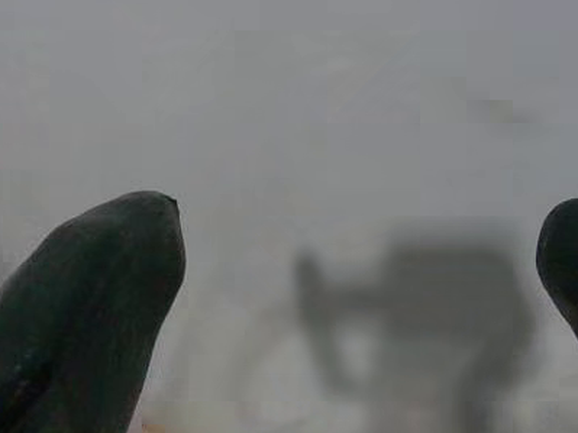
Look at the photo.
Can you see whether the point at (87, 396) or the point at (144, 207) is farther from the camera? the point at (144, 207)
How do the point at (165, 286) and the point at (25, 319) compare, which is closer to the camera? The nearer one is the point at (25, 319).
What's the length of the vector from the point at (165, 286) to the point at (25, 319)? Close to 3.4cm.
Does the point at (48, 416) appear closer to the camera than the point at (145, 264) in this picture? Yes.
Tell me the distance from the camera to the point at (105, 272). Depth: 7.5cm.
Estimate, in the real 3D scene, the distance from the point at (105, 272) to the point at (144, 207). approx 2.0cm
Roughly how far is the point at (87, 396) from the point at (145, 264) in the actual scene? roughly 2.2cm
